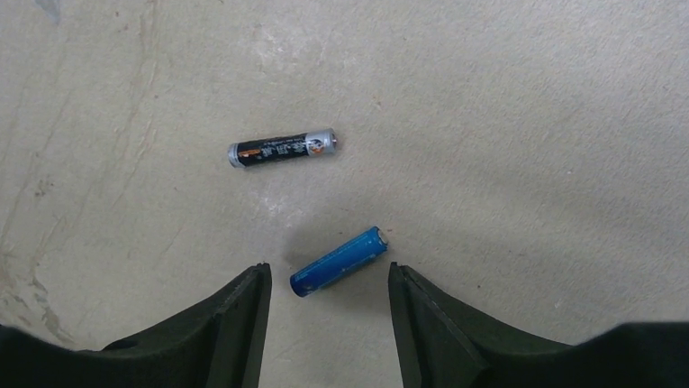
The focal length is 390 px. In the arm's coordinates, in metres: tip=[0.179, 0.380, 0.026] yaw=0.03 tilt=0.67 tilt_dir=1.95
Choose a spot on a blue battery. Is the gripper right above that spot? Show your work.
Blue battery: pixel (363, 249)
Going straight down, the gripper lands at: (334, 265)
Offset right in the image ≈ 0.012 m
Offset up in the image ≈ 0.008 m
Image right, in the arm's axes = (cos(yaw), sin(yaw)) = (cos(0.03), sin(0.03)) = (1.000, 0.030)
Image up, in the arm's axes = (-sin(yaw), cos(yaw)) = (-0.030, 1.000)
Move = offset right × image right + offset up × image up = 0.012 × (1.000, 0.030) + 0.008 × (-0.030, 1.000) = (0.012, 0.008) m
Goal = tip + move = (0.179, 0.380) + (0.012, 0.008) = (0.191, 0.388) m
Length of the move = √(0.012² + 0.008²) = 0.014 m
Lined up (within 0.02 m)? 0.014 < 0.02, so yes
